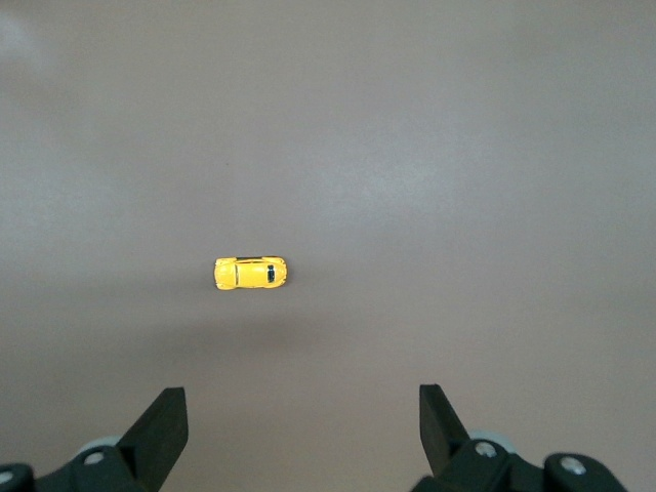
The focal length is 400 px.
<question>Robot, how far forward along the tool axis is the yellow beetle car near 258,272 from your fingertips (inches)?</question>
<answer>approx. 16.1 in</answer>
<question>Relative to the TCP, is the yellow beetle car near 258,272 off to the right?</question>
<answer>nope</answer>
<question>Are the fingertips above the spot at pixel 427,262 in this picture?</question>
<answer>nope</answer>
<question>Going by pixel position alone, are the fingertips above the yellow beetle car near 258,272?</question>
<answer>nope</answer>
